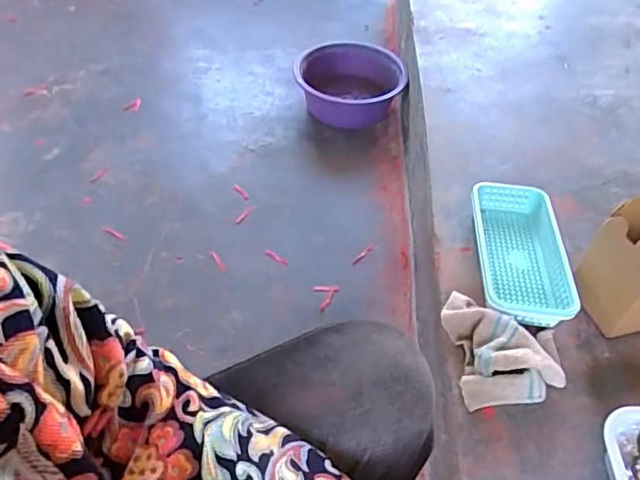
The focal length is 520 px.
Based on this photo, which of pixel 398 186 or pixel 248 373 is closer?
pixel 248 373

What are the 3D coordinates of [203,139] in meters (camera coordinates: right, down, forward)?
(-0.296, -0.255, 1.328)

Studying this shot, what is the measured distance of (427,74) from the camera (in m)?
1.207

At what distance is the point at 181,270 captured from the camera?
105.6cm

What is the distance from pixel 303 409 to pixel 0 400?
0.246m

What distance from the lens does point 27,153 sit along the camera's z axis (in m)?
1.306

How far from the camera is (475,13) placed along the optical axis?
139.1cm

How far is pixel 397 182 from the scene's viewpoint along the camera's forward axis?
1.227m

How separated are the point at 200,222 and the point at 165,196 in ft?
0.390

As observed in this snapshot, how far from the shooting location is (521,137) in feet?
3.540

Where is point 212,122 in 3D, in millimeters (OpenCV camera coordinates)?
(-282, -307, 1367)

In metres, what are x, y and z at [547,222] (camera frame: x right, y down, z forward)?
(0.378, -0.029, 0.867)

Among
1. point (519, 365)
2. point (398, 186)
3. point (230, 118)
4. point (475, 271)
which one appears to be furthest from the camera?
point (230, 118)

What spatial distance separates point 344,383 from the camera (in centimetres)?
40.8

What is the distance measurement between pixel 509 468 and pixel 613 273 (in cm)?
29.3

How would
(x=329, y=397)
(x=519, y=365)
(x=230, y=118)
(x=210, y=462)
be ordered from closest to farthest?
(x=210, y=462) → (x=329, y=397) → (x=519, y=365) → (x=230, y=118)

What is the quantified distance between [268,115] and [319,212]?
15.22 inches

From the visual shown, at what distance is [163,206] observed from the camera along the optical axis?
3.798 feet

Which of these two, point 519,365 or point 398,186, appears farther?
point 398,186

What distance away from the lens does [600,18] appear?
4.672 ft

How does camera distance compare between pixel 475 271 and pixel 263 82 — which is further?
pixel 263 82

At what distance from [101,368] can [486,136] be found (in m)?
0.960

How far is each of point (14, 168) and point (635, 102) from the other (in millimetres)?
1460
